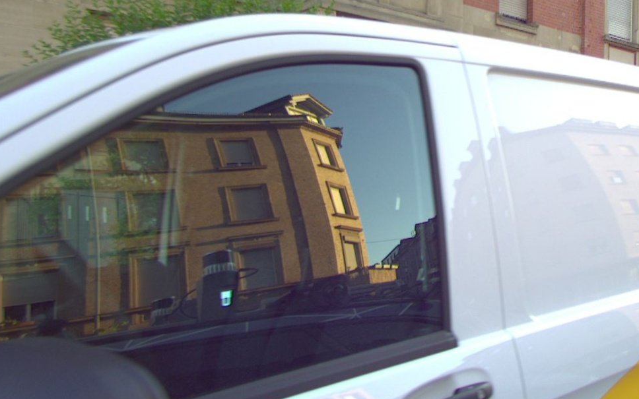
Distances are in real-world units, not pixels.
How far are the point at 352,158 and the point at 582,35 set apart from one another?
732 mm

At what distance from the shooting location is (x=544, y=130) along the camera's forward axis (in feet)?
5.16

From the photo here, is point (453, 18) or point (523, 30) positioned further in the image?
point (523, 30)

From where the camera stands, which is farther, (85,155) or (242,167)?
(242,167)

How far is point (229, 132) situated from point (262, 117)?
68 millimetres

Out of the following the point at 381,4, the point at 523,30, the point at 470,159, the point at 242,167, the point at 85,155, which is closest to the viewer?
the point at 85,155

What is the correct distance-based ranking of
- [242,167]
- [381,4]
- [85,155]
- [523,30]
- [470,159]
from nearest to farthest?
1. [85,155]
2. [242,167]
3. [381,4]
4. [470,159]
5. [523,30]

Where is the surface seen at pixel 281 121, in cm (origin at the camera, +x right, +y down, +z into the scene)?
(-6, -13, 120)

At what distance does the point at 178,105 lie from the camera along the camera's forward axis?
1191 millimetres

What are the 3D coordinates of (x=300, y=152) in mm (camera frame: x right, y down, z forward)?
(-31, -83, 1213)

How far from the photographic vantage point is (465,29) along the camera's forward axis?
59.6 inches

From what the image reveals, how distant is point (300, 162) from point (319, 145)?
0.44ft

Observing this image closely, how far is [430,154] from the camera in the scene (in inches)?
53.2

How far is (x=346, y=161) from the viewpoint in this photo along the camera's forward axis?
1210 millimetres

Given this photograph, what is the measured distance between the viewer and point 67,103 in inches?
43.6

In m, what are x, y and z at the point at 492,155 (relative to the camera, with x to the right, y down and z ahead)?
(0.39, -0.10, 1.46)

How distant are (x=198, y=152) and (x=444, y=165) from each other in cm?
50

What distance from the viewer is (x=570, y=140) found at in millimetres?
1610

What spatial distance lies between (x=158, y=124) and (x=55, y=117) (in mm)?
149

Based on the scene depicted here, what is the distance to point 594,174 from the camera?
164 centimetres

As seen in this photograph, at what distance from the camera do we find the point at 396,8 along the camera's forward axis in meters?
1.34

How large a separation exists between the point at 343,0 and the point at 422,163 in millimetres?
343

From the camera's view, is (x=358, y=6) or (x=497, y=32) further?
(x=497, y=32)
